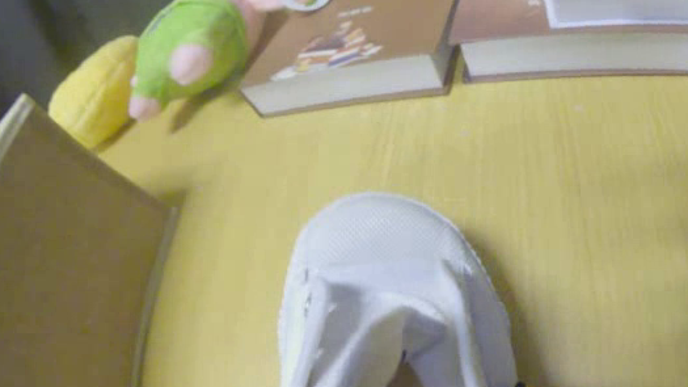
Looking from the camera, how much further away is pixel [548, 93] than pixel [672, 240] (millimeters)?
Answer:
86 millimeters.
Tell me: pixel [258, 361] or pixel [530, 354], which is nearer the camera?
Answer:
Pixel [530, 354].
Need depth of pixel [511, 116] from the camera. Report lengths in millimeters.
Answer:
244 millimeters.
How far does pixel [148, 123] lie from the point of view of this shot (millimeters)?
Answer:
490 millimeters.
Range to pixel [648, 186] (millimeters)?
Answer:
178 millimeters.
How distant is pixel [511, 116] from pixel [672, 240] (millimeters)?
Answer:
129 millimeters.
